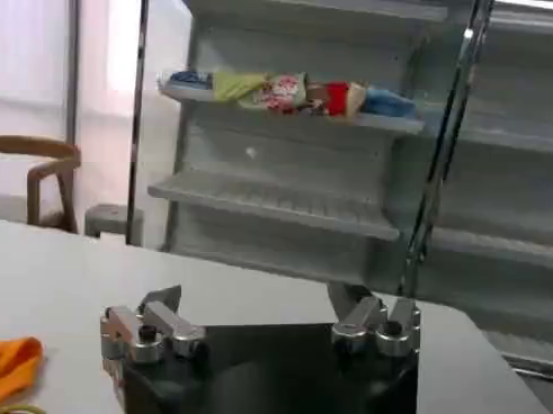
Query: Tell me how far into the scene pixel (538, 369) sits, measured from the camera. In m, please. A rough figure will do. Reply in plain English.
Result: Pixel (538, 369) is at a depth of 1.24 m.
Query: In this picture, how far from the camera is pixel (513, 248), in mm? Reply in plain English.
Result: From the viewpoint of this photo, pixel (513, 248) is 1283 mm away.
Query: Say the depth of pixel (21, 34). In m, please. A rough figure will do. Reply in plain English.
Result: The distance from the camera to pixel (21, 34) is 1.86 m.
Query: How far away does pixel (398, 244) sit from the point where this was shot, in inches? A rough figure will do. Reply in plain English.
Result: From the lens, pixel (398, 244) is about 53 in away.
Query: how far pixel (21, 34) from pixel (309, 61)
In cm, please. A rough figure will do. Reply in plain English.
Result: The estimated distance from pixel (309, 61) to pixel (21, 34) is 153 cm.
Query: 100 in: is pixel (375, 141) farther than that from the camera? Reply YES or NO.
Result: NO
